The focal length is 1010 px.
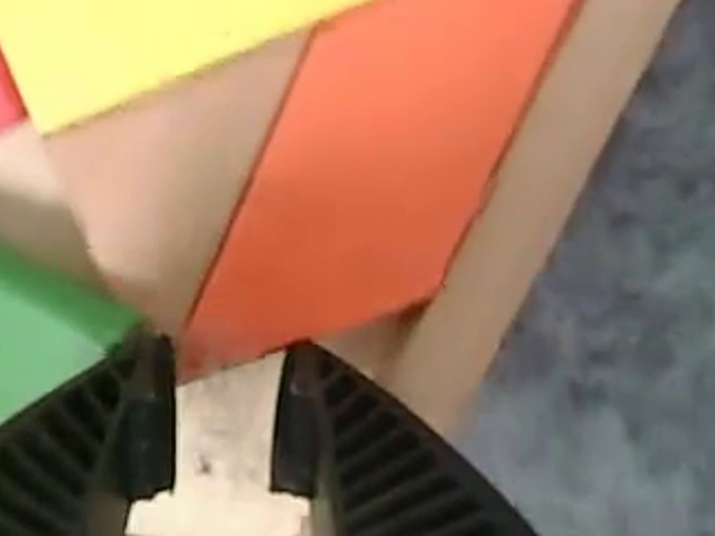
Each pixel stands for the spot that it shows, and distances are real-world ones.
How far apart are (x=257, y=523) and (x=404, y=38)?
67 millimetres

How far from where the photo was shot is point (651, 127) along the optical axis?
13.0 centimetres

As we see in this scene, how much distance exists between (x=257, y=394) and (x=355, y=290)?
0.070ft

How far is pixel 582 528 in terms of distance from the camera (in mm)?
144

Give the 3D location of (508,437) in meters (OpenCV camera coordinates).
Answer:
(0.020, 0.022, 0.140)

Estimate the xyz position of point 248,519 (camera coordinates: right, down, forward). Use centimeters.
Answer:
(-1.5, 3.4, 13.8)

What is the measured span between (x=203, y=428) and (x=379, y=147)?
0.045 meters

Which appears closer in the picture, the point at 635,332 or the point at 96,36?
the point at 96,36

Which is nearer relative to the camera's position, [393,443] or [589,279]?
[393,443]

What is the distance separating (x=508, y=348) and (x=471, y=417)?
11 millimetres

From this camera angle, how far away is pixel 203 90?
0.385ft

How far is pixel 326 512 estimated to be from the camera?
101 millimetres

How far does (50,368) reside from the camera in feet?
0.396

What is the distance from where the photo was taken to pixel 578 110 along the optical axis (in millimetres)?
119

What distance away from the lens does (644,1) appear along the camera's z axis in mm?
116

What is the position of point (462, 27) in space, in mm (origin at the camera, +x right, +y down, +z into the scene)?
(12, -27, 116)

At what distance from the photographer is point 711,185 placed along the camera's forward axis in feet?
0.433

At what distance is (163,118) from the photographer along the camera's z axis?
11.8 centimetres

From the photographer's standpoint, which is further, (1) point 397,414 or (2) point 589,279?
(2) point 589,279
